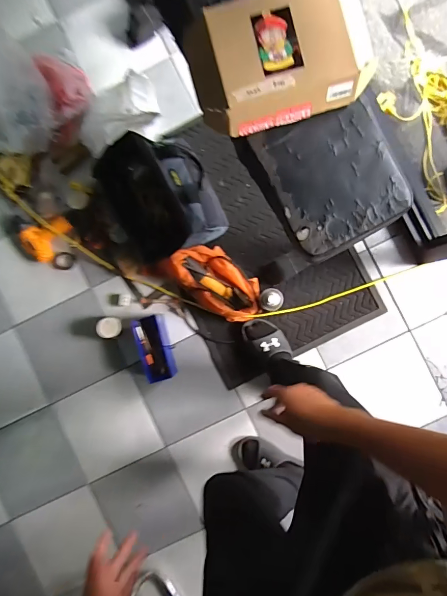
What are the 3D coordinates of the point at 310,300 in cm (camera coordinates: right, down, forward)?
(29.0, 0.8, 118.2)

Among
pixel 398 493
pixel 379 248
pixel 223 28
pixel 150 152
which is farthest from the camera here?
pixel 379 248

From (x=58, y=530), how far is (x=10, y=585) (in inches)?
8.73

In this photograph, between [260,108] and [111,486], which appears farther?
[111,486]

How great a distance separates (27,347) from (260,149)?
104.8cm

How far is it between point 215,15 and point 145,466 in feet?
4.074

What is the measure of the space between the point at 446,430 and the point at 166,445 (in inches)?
36.41

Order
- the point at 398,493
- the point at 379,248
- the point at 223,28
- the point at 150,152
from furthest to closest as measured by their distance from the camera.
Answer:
the point at 379,248, the point at 150,152, the point at 223,28, the point at 398,493

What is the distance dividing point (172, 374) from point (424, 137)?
128.0 centimetres

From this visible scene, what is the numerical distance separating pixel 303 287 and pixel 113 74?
3.245 ft

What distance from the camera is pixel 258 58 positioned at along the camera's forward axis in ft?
2.250

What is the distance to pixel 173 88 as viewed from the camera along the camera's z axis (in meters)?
1.233

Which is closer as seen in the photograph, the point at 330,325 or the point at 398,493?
the point at 398,493

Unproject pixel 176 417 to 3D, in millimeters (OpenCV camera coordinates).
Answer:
(-159, 406, 1203)

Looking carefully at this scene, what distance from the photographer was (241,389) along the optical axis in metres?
1.210

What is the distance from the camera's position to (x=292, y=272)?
3.669ft

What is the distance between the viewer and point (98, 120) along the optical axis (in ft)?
3.758

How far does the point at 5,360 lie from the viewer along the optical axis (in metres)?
1.265

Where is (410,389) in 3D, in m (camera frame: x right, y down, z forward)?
(0.619, 0.302, 1.177)

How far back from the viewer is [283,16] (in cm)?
68.3

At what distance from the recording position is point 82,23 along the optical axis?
1244 mm

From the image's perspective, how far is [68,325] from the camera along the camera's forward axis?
4.079ft
